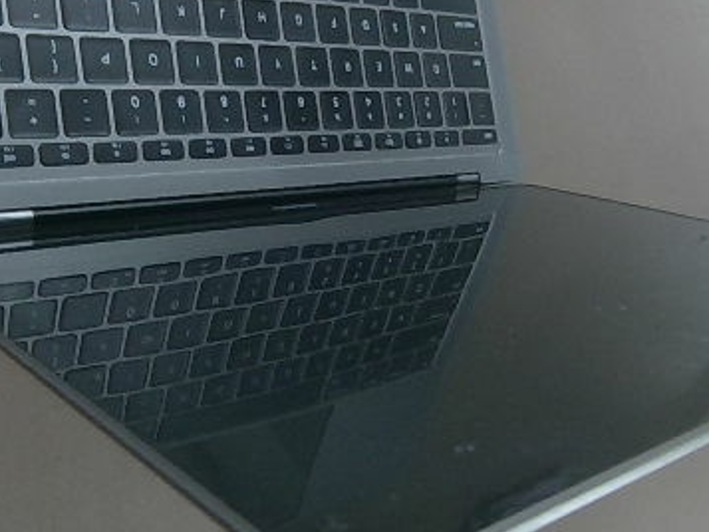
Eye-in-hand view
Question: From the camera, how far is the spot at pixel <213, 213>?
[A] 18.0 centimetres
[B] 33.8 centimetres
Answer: B

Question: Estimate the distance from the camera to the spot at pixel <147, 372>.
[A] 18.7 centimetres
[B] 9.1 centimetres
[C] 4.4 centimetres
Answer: A

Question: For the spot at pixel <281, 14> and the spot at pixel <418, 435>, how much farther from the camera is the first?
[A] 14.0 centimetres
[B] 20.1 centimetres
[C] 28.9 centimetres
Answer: B

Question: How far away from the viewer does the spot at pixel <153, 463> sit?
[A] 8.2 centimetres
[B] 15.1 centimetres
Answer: B

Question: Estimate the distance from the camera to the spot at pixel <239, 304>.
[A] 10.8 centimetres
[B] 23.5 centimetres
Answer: B

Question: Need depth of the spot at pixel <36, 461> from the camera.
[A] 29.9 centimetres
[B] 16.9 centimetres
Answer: A

